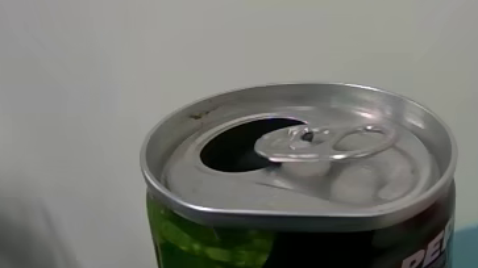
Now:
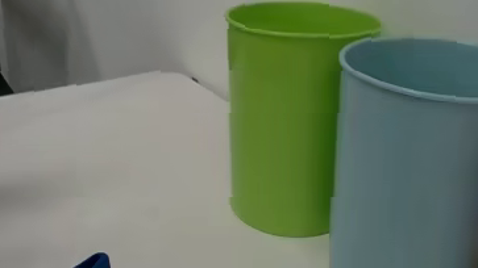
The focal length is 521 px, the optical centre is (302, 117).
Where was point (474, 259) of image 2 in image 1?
out of view
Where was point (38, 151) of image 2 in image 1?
out of view
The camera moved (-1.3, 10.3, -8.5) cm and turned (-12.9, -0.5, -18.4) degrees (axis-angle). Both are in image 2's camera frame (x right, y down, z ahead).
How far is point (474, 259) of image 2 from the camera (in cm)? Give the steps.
Match in image 1: out of view, so can't triangulate
Estimated depth ~ 39.0 cm
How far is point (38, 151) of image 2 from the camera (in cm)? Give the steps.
Match in image 1: out of view, so can't triangulate
Estimated depth ~ 68.6 cm
